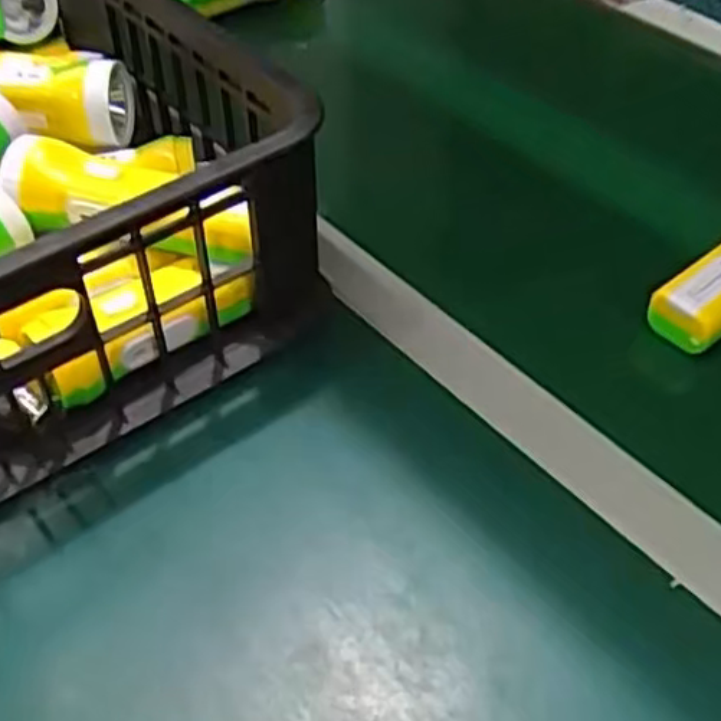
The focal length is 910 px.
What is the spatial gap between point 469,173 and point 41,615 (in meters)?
0.54

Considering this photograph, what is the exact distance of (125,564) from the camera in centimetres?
44.4

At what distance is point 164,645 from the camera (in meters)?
0.42

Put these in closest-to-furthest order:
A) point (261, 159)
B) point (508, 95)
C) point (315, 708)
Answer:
point (315, 708) → point (261, 159) → point (508, 95)

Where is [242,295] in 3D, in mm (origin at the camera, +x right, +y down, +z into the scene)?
(-66, -36, 513)

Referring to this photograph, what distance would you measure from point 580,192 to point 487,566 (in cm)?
48.1

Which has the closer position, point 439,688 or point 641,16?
point 439,688

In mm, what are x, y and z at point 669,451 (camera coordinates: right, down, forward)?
(213, 63, 630)

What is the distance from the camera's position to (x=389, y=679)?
39.6 cm

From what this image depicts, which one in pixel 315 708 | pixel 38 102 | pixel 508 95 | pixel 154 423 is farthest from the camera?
pixel 508 95

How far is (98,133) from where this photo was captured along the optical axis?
0.57m

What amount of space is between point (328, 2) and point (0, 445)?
2.147 ft

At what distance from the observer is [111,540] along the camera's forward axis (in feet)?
1.48

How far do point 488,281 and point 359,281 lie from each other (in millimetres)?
363

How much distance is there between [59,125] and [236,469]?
26.0cm

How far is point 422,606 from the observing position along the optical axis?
41.9cm

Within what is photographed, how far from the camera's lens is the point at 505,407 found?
524mm

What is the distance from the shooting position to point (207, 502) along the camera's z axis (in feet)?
1.52

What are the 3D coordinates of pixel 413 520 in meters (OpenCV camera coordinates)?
(0.026, 0.079, 0.449)

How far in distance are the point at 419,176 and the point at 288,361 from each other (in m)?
0.35

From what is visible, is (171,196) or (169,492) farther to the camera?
(169,492)

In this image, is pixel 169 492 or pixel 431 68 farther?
pixel 431 68

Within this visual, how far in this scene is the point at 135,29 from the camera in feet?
1.94
